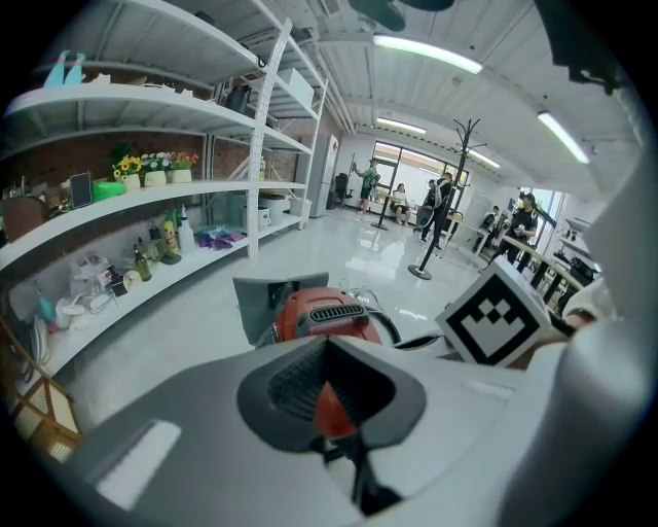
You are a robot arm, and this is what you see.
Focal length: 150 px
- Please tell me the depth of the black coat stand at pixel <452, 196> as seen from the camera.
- I'd say 1.16 metres.
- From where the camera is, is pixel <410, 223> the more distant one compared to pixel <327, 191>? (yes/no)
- Yes.
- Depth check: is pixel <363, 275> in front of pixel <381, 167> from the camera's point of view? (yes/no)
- Yes.
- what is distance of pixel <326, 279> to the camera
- Pixel <326, 279> sits about 0.46 metres away.
